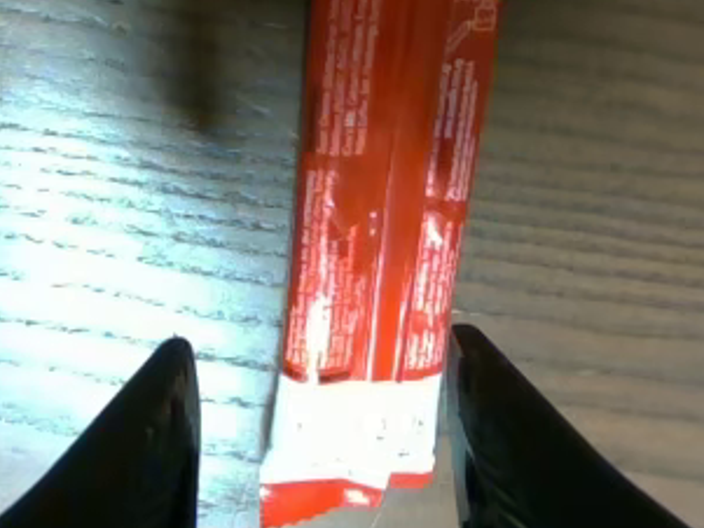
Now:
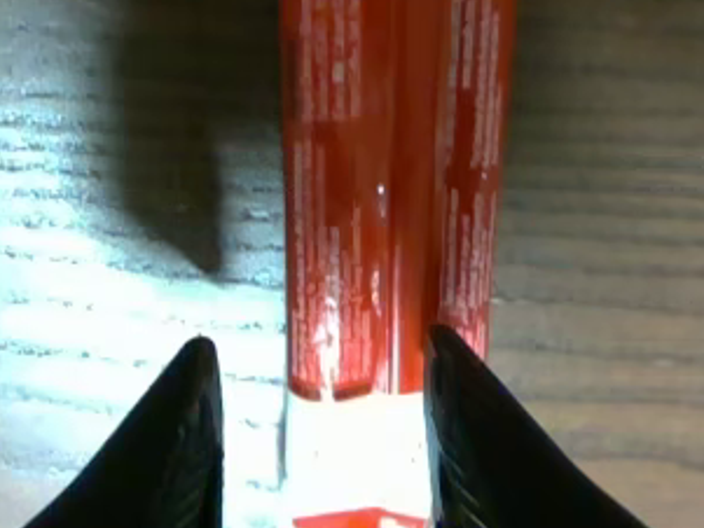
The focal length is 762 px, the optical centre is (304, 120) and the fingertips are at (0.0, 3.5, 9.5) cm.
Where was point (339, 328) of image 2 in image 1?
[330, 323]
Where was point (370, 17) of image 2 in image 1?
[378, 77]
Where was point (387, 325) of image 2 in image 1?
[367, 324]
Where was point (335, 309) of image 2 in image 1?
[328, 308]
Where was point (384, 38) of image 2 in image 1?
[388, 94]
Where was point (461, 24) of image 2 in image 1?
[448, 88]
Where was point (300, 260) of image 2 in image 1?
[303, 265]
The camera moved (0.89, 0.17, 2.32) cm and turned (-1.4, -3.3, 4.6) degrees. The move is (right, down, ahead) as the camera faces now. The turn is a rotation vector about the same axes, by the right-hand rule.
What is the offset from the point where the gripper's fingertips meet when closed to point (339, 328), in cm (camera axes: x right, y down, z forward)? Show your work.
Same point in image 1: (330, 323)
Lens distortion: small
Without the rotation = (330, 323) rotated by (1.4, 3.3, -4.6) degrees = (389, 300)
Parallax in x = 389 - 339 = 50 px
Pixels from centre = 389 - 304 = 85 px
Depth = (focal length * move right - pixels from centre * move ahead) / parallax = (762 * 0.89 - 85 * 2.32) / 50 = (678.18 - 197.2) / 50 = 480.98 / 50 = 9.6 cm
Right of the camera = (x - centre x) * depth / focal length = (339 - 304) * 9.6 / 762 = 0.4 cm
Down from the camera = (y - centre y) * depth / focal length = (328 - 120) * 9.6 / 762 = 2.6 cm
Offset = (right, down, depth) - fingertips = (0.4, 2.6, 9.6) - (0.0, 3.5, 9.5) = (0.4, -0.9, 0.1) cm
Is that point where the fingertips would close? yes
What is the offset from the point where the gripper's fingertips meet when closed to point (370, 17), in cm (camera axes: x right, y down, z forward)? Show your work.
Same point in image 1: (378, 77)
Lens distortion: small
Without the rotation = (378, 77) rotated by (1.4, 3.3, -4.6) degrees = (418, 50)
Parallax in x = 418 - 370 = 48 px
Pixels from centre = 418 - 304 = 114 px
Depth = (focal length * move right - pixels from centre * move ahead) / parallax = (762 * 0.89 - 114 * 2.32) / 48 = (678.18 - 264.48) / 48 = 413.7 / 48 = 8.6 cm
Right of the camera = (x - centre x) * depth / focal length = (370 - 304) * 8.6 / 762 = 0.7 cm
Down from the camera = (y - centre y) * depth / focal length = (17 - 120) * 8.6 / 762 = -1.2 cm
Offset = (right, down, depth) - fingertips = (0.7, -1.2, 8.6) - (0.0, 3.5, 9.5) = (0.7, -4.7, -0.9) cm
Is that point where the fingertips would close? no
